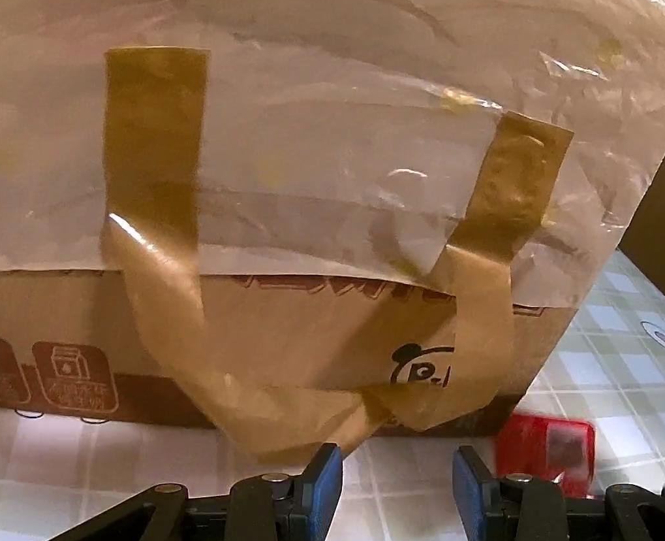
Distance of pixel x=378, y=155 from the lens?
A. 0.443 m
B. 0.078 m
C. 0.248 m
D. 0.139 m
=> D. 0.139 m
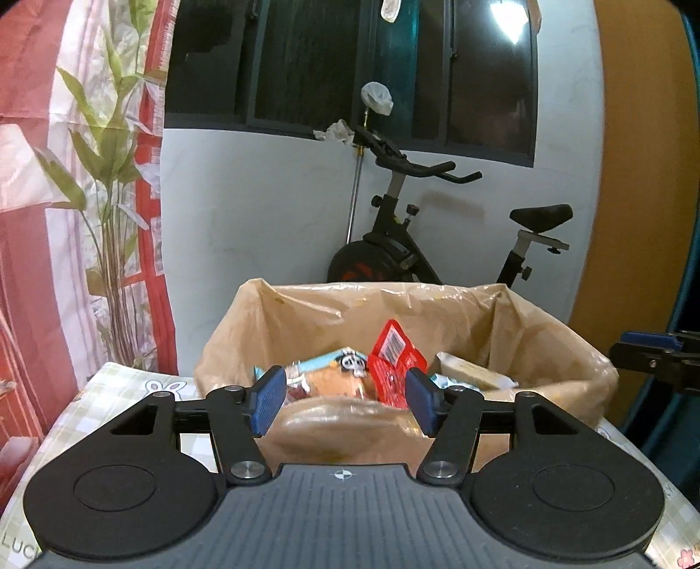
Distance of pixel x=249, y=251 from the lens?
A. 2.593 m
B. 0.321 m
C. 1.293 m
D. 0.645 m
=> C. 1.293 m
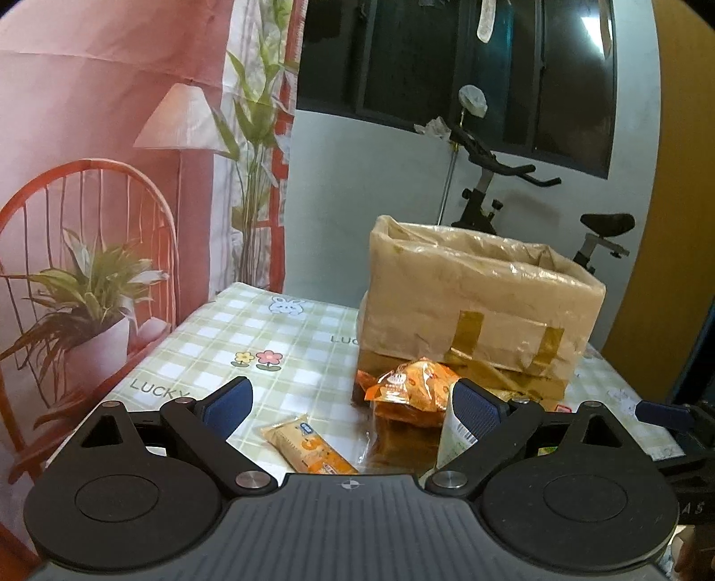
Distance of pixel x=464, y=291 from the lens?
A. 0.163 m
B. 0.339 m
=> B. 0.339 m
